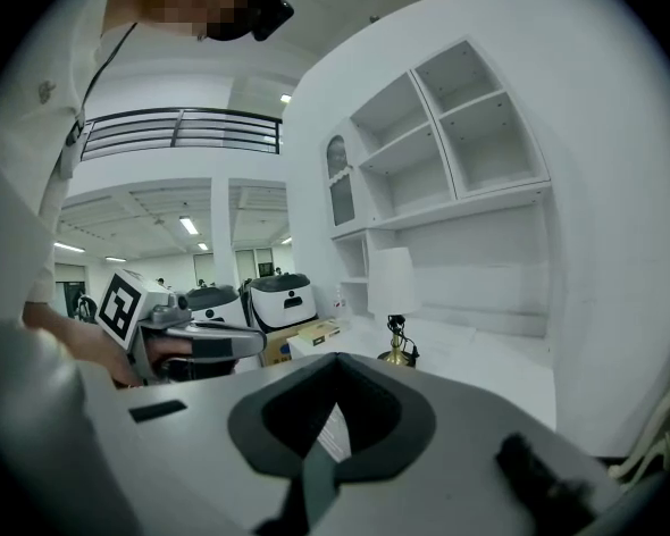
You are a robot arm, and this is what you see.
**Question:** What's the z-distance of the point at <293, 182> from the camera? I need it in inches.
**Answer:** Looks like 80.1 inches.

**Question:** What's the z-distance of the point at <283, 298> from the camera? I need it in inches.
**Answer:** Looks like 54.4 inches.

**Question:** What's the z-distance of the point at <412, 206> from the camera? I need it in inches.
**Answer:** Looks like 32.8 inches.

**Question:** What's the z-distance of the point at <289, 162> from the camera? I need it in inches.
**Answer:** Looks like 83.8 inches.

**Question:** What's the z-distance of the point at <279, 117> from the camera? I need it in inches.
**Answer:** Looks like 93.2 inches.

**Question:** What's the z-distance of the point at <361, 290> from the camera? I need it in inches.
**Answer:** Looks like 43.3 inches.

